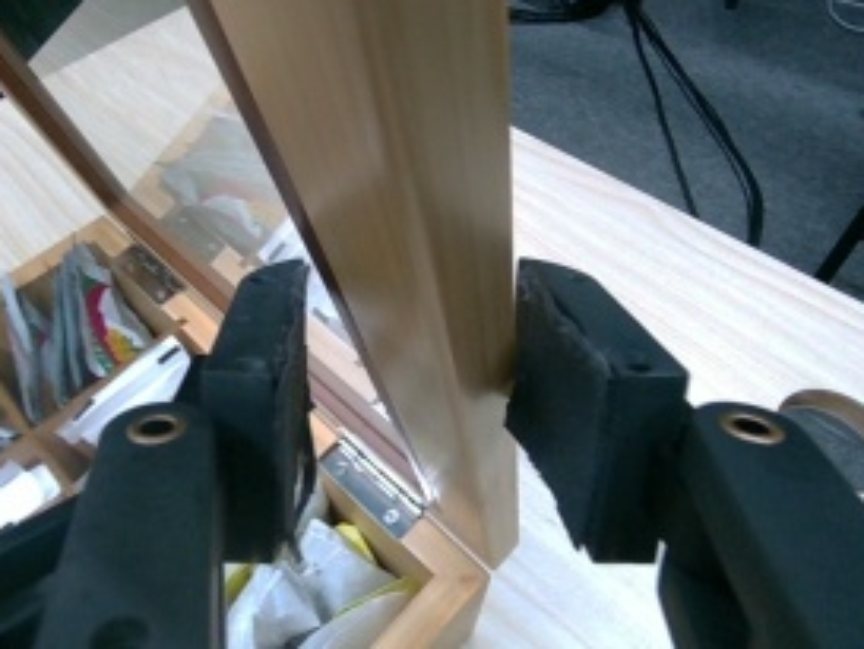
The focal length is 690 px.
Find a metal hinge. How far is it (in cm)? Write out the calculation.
Pixel: (378, 492)
Edges: (335, 447), (411, 523)
Size in pixels = √((411 − 335)² + (523 − 447)²) = 107 px
Real size ≈ 3.6 cm
Depth = focal length × real size / size in pixels = 690 × 3.6 / 107 = 23.2 cm
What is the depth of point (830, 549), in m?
0.053
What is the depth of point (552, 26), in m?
1.646
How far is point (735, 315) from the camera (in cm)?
35.2
